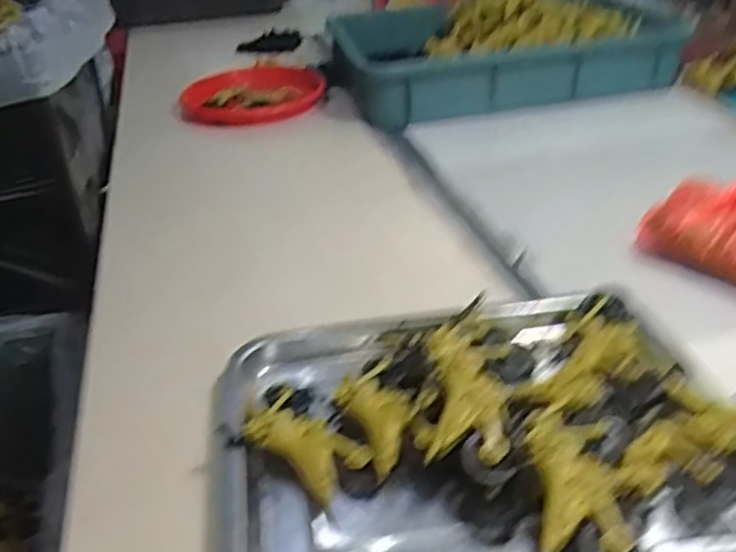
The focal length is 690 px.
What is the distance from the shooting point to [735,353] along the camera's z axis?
582 mm

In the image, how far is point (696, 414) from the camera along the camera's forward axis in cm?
48.3

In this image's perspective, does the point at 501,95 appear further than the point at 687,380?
Yes

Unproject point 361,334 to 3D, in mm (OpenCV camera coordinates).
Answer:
(-6, 50, 593)

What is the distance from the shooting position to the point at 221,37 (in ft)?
5.20

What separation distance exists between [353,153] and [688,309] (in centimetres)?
53.4

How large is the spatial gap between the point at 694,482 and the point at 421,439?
0.17 metres

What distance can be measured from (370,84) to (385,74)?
25 millimetres

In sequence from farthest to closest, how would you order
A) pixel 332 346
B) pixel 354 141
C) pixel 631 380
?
pixel 354 141 > pixel 332 346 > pixel 631 380

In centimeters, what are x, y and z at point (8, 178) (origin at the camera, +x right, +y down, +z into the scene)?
(-36.0, -9.7, 67.9)

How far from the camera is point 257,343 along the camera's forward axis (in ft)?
1.88

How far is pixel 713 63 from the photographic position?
109.8 centimetres

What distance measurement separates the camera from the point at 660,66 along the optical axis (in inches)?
45.02

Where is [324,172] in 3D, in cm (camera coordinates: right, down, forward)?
(-6.8, -15.9, 105.9)

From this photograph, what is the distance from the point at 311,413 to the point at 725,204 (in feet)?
1.44

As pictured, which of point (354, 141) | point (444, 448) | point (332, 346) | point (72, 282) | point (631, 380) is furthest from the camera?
point (354, 141)

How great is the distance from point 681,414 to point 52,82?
61.1 centimetres

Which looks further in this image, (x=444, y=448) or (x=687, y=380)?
(x=687, y=380)

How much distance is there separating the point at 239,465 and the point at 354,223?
61.0cm

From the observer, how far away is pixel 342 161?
1030 millimetres

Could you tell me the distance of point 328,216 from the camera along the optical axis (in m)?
1.08

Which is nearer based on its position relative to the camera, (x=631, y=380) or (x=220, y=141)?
(x=631, y=380)

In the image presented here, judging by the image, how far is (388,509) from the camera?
45.8 cm
